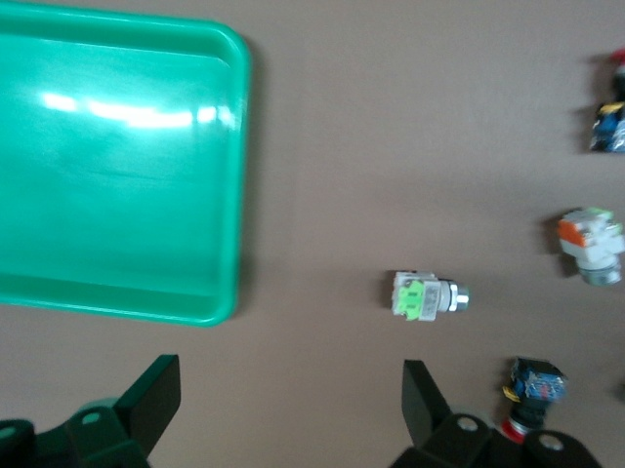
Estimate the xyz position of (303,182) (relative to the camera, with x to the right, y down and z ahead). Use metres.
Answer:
(-0.011, -0.048, 0.328)

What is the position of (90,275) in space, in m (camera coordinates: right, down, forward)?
(-0.213, 0.035, 0.356)

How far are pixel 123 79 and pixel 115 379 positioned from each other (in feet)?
0.95

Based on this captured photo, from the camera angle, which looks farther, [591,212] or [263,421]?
[263,421]

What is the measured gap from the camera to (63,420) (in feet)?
1.30

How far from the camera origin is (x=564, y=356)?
1.189ft

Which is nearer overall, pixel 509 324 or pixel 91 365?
pixel 509 324

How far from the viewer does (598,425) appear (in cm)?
38.0

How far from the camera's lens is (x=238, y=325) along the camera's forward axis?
0.36 metres

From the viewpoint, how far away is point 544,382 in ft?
1.11

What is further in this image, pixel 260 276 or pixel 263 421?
pixel 263 421

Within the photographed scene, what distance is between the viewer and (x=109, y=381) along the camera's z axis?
1.258ft

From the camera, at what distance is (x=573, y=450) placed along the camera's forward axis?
0.09 meters

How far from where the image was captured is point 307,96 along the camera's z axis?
12.23 inches

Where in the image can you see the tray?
(232, 196)

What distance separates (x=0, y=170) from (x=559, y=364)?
1.801 ft

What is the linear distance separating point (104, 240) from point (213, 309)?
120 millimetres

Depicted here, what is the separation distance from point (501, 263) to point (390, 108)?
6.75 inches
